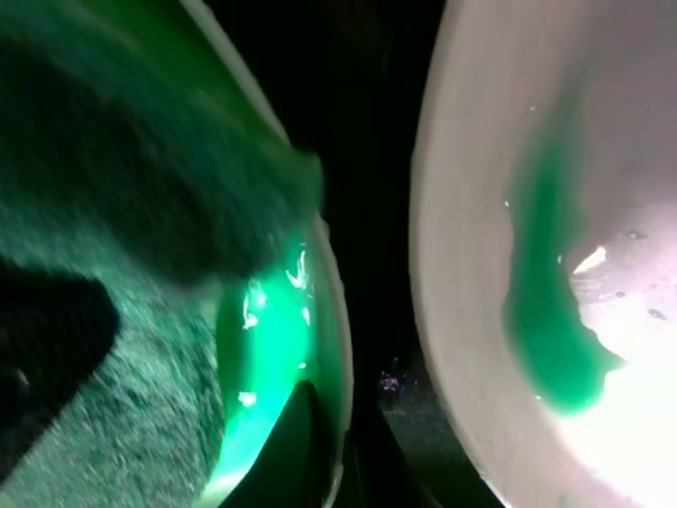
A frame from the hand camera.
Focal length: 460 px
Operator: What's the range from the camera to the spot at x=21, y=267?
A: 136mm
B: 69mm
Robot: B
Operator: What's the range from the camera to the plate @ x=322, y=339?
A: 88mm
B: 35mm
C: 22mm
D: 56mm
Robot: A
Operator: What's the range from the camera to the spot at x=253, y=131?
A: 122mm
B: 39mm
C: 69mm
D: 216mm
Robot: C
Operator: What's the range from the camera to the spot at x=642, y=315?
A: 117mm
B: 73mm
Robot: B
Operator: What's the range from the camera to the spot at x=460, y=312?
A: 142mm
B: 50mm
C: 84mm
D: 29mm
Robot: C
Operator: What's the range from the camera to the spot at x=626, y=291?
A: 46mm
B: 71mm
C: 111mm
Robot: B
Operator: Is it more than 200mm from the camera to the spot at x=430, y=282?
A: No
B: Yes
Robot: A
